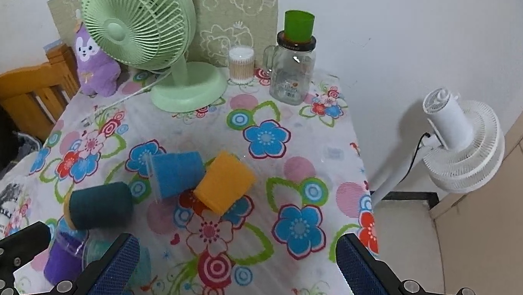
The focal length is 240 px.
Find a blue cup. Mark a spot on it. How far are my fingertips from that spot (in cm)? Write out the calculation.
Where the fingertips would meet: pixel (239, 233), depth ~ 12.9 cm
Blue cup: pixel (173, 173), depth ~ 32.2 cm
Ahead = object depth - fingertip depth = 32.2 - 12.9 = 19.3 cm
Right of the fingertips ~ -8.9 cm
Down from the fingertips ~ -3.0 cm
Total distance = sqrt(ahead**2 + right**2 + down**2) = sqrt(19.3**2 + (-8.9)**2 + (-3.0)**2) = 21.5 cm
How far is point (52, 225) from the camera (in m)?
0.333
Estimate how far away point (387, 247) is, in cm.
99.1
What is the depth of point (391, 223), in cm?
105.6
